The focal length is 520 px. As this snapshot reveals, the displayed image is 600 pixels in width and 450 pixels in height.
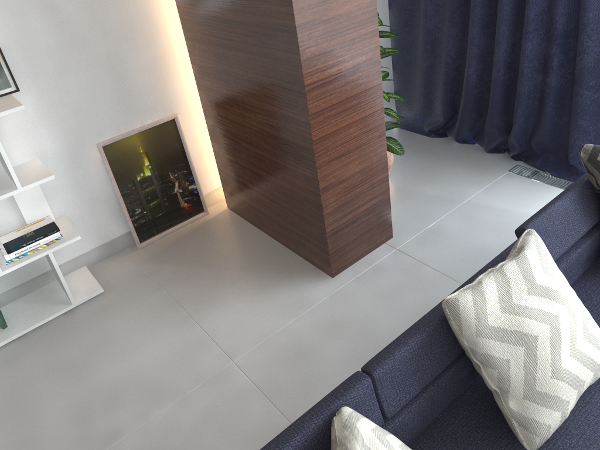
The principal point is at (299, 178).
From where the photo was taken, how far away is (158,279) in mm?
2863

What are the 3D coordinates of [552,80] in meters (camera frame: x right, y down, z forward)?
(1.48, -0.57, 3.03)

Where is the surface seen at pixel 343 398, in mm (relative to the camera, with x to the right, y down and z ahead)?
(112, 566, 1332)

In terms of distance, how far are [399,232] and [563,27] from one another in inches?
57.2

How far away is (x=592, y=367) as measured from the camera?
152cm

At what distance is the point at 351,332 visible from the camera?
2328 mm

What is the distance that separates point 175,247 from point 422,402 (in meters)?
1.97

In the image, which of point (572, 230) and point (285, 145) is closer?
point (572, 230)

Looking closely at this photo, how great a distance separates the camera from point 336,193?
97.7 inches

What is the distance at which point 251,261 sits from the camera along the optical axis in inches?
114

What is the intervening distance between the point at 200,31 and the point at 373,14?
0.94 m

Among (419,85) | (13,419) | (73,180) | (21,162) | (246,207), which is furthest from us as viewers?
(419,85)

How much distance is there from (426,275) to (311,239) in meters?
0.60

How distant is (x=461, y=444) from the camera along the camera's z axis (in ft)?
4.90

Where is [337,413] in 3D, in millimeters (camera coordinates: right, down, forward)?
(95, 589, 1296)

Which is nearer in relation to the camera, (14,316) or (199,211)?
(14,316)

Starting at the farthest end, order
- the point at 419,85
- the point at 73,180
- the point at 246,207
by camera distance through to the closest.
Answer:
1. the point at 419,85
2. the point at 246,207
3. the point at 73,180

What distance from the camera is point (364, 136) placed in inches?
97.9

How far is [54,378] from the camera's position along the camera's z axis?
7.69ft

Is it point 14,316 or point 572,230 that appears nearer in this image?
point 572,230

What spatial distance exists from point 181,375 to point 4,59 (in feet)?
5.49

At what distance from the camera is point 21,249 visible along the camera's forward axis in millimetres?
2532

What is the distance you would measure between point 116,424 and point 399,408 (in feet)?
4.09
